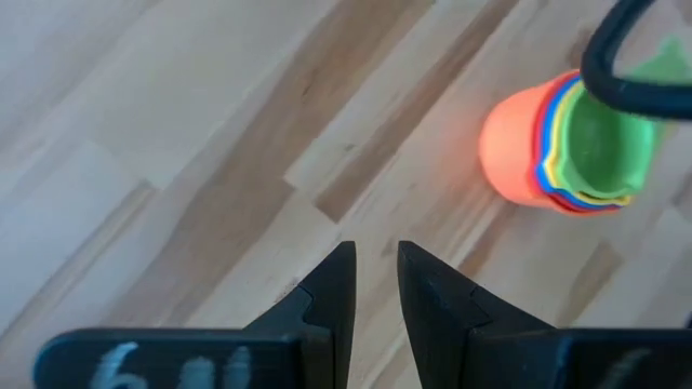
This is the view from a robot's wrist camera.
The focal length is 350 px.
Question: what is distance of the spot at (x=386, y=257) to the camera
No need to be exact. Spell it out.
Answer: Twenty-three centimetres

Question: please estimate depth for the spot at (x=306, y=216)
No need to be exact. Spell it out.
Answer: Twenty-one centimetres

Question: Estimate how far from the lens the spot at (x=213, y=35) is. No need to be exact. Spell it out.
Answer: Nineteen centimetres

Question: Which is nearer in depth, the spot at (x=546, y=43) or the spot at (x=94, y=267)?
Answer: The spot at (x=94, y=267)

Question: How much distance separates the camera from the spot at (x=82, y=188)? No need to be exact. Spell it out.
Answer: Eighteen centimetres

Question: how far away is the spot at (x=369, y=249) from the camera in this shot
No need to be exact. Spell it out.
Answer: Twenty-two centimetres

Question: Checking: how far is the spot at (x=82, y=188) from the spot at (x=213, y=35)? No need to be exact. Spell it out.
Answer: Eleven centimetres

